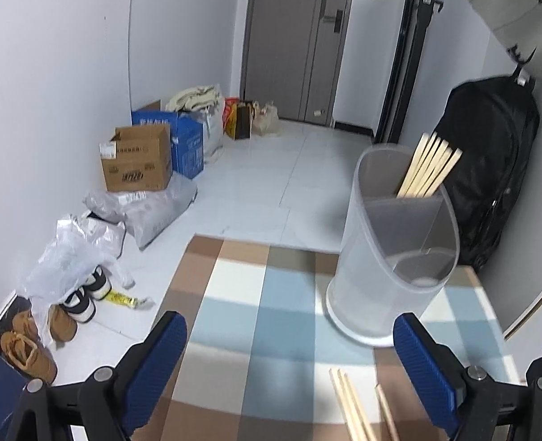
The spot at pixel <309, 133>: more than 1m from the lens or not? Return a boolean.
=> True
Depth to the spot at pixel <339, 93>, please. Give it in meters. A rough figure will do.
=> 2.17m.
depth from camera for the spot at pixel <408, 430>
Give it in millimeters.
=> 175mm.
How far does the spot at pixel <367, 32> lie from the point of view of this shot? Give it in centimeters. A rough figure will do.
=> 179cm.
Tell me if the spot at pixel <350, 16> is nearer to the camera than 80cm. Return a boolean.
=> False
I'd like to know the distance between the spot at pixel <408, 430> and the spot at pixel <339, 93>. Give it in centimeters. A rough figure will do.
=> 243cm.
